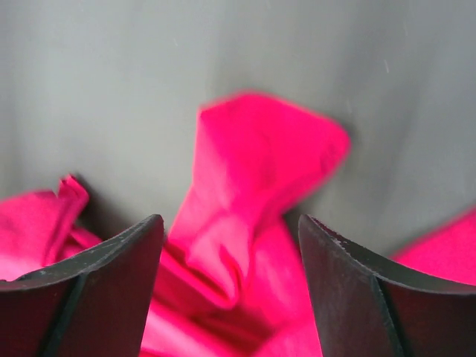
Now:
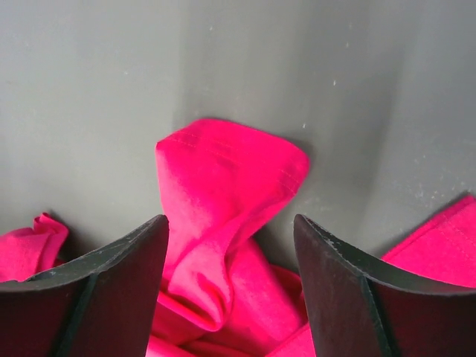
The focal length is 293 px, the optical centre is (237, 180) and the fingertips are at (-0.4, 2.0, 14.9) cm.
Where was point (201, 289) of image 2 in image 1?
[221, 262]
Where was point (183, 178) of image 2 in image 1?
[221, 149]
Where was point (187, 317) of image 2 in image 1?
[201, 291]
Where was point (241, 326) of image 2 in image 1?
[254, 305]
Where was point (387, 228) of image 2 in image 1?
[423, 215]
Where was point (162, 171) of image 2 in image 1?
[201, 139]
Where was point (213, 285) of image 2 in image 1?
[233, 260]
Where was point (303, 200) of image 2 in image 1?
[340, 179]
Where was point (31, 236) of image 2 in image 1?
[53, 198]
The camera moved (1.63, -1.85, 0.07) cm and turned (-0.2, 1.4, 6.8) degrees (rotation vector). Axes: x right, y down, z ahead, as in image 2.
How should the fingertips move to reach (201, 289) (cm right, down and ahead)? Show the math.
Match in image 1: (221, 262)
Lens distortion: small
Corrected for the turn = (221, 262) rotated by (0.2, -1.4, -6.8) degrees = (224, 263)
Disparity in y = 263 − 289 = -26 px
Pixels from centre = 263 − 180 = 83 px
Depth = (focal length × move down − pixels from centre × move ahead) / disparity = (293 × (-1.85) − 83 × 0.07) / (-26) = (-542.05 − 5.81) / (-26) = -547.86 / (-26) = 21.1 cm
Right of the camera = (x − centre x) × depth / focal length = (201 − 237) × 21.1 / 293 = -2.6 cm
Down from the camera = (y − centre y) × depth / focal length = (289 − 180) × 21.1 / 293 = 7.8 cm
Offset = (right, down, depth) − fingertips = (-2.6, 7.8, 21.1) − (-0.4, 2.0, 14.9) = (-2.2, 5.8, 6.2) cm
Is that point where the fingertips would close? no
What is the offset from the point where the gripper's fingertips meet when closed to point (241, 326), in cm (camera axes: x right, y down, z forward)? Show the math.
Match in image 1: (254, 305)
Lens distortion: small
Corrected for the turn = (254, 305) rotated by (0.2, -1.4, -6.8) degrees = (261, 301)
Disparity in y = 301 − 326 = -25 px
Pixels from centre = 301 − 180 = 121 px
Depth = (focal length × move down − pixels from centre × move ahead) / disparity = (293 × (-1.85) − 121 × 0.07) / (-25) = (-542.05 − 8.47) / (-25) = -550.52 / (-25) = 22.0 cm
Right of the camera = (x − centre x) × depth / focal length = (241 − 237) × 22.0 / 293 = 0.3 cm
Down from the camera = (y − centre y) × depth / focal length = (326 − 180) × 22.0 / 293 = 11.0 cm
Offset = (right, down, depth) − fingertips = (0.3, 11.0, 22.0) − (-0.4, 2.0, 14.9) = (0.7, 9.0, 7.1) cm
Is that point where the fingertips would close? no
